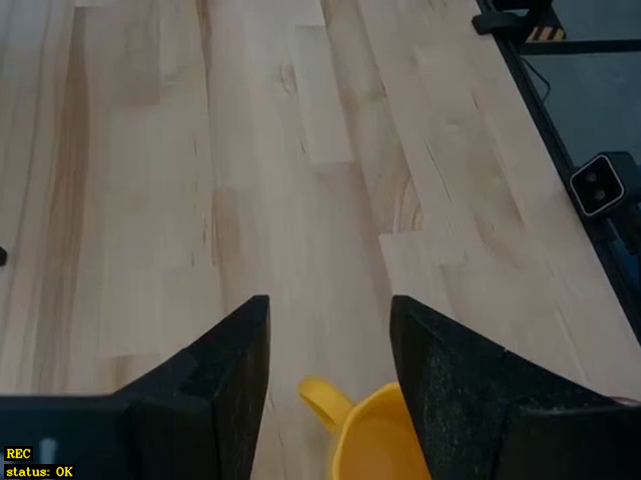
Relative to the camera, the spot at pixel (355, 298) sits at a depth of 14.0 inches.
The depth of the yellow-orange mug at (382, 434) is 12.0 inches.
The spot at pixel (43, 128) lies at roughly 15.4 inches from the camera.
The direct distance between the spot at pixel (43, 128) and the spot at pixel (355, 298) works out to 13.0 inches.
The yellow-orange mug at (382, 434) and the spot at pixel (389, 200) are 7.8 inches apart.
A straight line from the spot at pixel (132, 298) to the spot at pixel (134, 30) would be 12.2 inches long.
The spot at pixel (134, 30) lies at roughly 18.2 inches from the camera.
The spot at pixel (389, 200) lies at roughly 15.8 inches from the camera.
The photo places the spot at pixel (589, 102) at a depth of 66.4 inches.
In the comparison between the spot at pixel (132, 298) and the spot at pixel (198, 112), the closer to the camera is the spot at pixel (132, 298).
